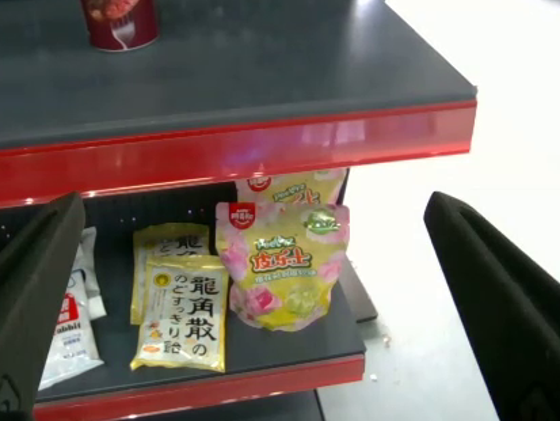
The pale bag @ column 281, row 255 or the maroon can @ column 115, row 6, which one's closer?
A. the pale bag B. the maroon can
B
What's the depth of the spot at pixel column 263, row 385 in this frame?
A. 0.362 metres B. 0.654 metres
B
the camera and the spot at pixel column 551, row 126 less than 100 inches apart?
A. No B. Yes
B
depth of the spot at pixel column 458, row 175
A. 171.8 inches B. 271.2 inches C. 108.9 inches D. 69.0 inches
D
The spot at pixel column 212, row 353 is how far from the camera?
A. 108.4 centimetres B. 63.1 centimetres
B
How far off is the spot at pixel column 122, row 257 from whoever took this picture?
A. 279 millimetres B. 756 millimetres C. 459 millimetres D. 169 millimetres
B
